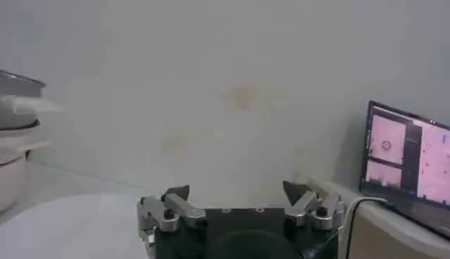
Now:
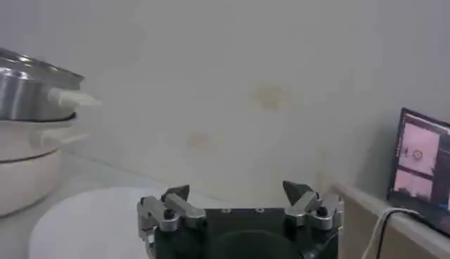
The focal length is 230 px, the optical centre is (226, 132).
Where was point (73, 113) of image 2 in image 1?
[35, 121]
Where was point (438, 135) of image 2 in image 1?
[403, 125]
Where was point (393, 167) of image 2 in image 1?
[364, 159]
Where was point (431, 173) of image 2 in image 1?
[400, 162]
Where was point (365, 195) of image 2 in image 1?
[340, 187]
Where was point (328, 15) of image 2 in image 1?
[294, 16]
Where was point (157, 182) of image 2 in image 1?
[134, 188]
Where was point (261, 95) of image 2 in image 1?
[234, 95]
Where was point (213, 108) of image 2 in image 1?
[187, 111]
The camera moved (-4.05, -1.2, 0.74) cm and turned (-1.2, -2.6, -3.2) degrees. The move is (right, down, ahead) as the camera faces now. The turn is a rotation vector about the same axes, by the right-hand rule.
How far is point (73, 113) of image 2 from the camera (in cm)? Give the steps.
Same point in image 1: (35, 121)
Lens distortion: small
Corrected for the turn = (35, 121) rotated by (1.2, 2.6, 3.2) degrees = (53, 107)
Disparity in x = 53 - 73 = -20 px
Pixels from centre = 53 - 226 = -173 px
Depth = (focal length × move right - pixels from centre × move ahead) / disparity = (230 × (-4.05) - (-173) × 0.74) / (-20) = (-931.5 - (-128.02)) / (-20) = -803.48 / (-20) = 40.2 cm
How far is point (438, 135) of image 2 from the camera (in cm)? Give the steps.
Same point in image 1: (403, 125)
Lens distortion: small
Corrected for the turn = (403, 125) rotated by (1.2, 2.6, 3.2) degrees = (421, 130)
Disparity in x = 421 - 438 = -17 px
Pixels from centre = 421 - 226 = 195 px
Depth = (focal length × move right - pixels from centre × move ahead) / disparity = (230 × (-4.05) - 195 × 0.74) / (-17) = (-931.5 - 144.3) / (-17) = -1075.8 / (-17) = 63.3 cm
